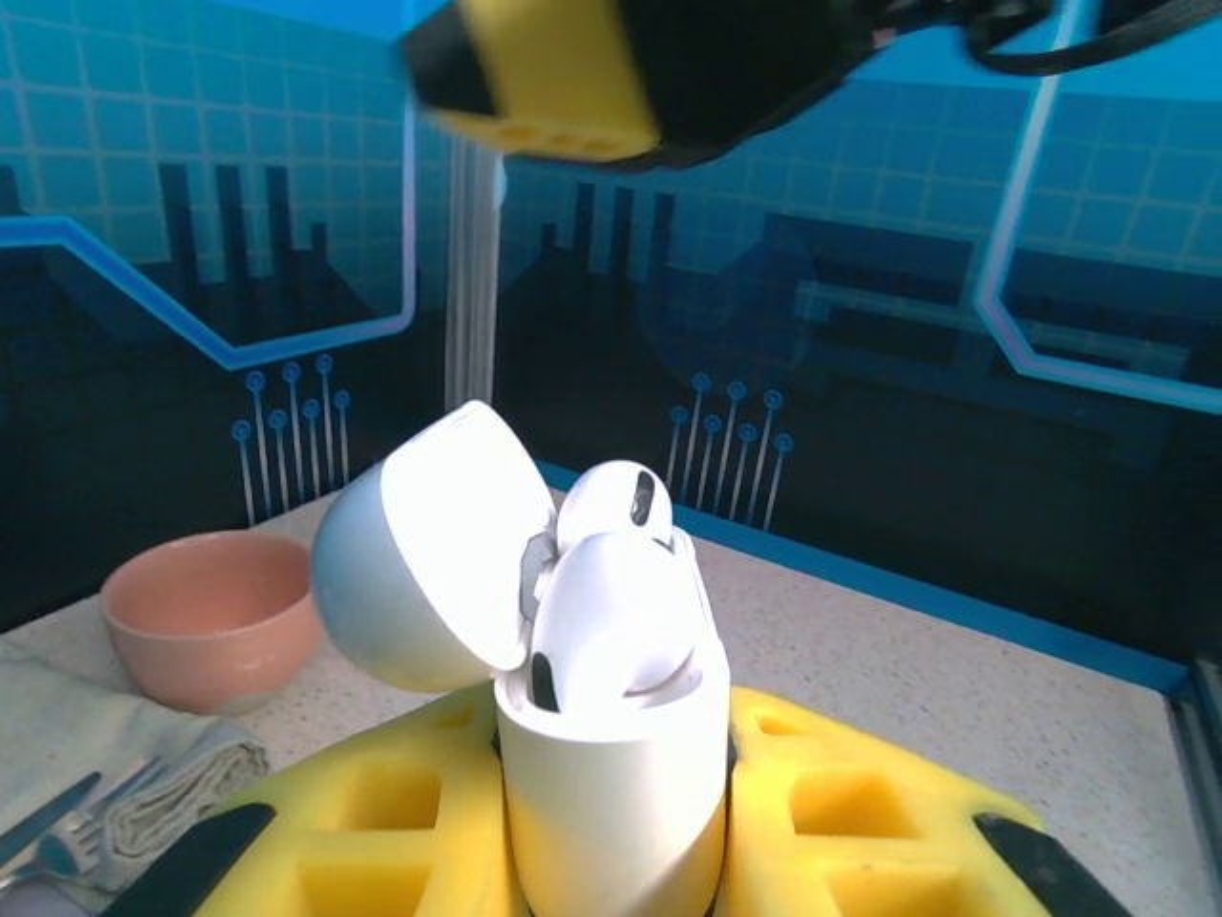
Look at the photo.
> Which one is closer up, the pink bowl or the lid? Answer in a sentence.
That's the lid.
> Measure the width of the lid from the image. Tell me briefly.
About 2.0 centimetres, judging by the image.
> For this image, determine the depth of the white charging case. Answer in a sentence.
It's about 5.8 centimetres away.
